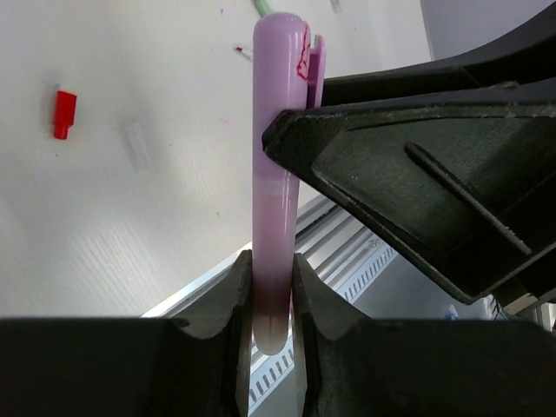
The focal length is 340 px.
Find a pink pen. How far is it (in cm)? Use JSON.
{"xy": [282, 52], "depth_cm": 7.9}
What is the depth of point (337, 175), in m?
0.090
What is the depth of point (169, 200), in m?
0.310
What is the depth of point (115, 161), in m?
0.277
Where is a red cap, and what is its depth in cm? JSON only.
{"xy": [64, 112], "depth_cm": 24.4}
